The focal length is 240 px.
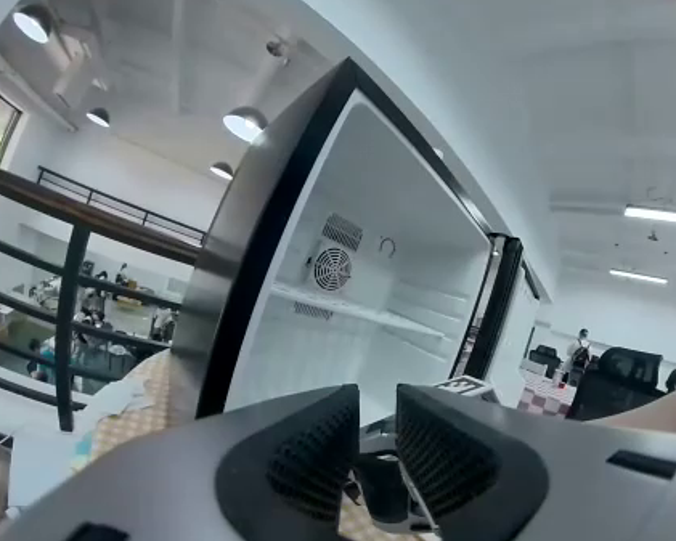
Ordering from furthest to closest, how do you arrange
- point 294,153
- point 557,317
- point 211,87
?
point 557,317 → point 211,87 → point 294,153

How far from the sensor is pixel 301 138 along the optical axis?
17.8 cm

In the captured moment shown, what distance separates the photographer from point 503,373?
51.2 cm

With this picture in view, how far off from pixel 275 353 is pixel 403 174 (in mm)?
371

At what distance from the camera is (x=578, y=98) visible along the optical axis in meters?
1.434

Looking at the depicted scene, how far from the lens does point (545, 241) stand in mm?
3290

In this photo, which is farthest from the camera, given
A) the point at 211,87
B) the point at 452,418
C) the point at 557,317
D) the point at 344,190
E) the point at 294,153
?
the point at 557,317

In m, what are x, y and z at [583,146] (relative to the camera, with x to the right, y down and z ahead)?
(2.943, -1.554, 1.867)

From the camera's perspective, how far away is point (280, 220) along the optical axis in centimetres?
18.3

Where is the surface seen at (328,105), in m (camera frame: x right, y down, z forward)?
(-0.012, -0.139, 0.183)

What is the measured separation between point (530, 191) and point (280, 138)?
3681 mm

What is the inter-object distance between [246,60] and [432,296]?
11.515ft

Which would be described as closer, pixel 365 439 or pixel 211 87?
pixel 365 439

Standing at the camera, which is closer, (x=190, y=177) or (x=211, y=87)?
(x=211, y=87)

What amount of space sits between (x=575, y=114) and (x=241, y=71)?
4.050 meters

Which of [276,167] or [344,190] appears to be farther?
[344,190]

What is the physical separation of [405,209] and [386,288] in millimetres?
222

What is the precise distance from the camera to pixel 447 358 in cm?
41.1

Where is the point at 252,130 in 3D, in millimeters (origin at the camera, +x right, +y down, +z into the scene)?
(-937, -1464, 2356)

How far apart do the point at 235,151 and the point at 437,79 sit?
13.164 feet

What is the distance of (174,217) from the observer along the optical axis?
4398mm

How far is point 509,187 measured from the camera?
2163 mm

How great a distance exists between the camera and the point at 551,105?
1.706 metres
